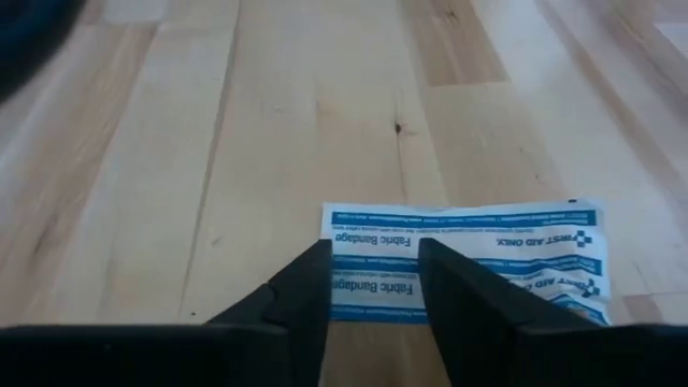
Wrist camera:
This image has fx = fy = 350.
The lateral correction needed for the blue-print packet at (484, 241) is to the right.
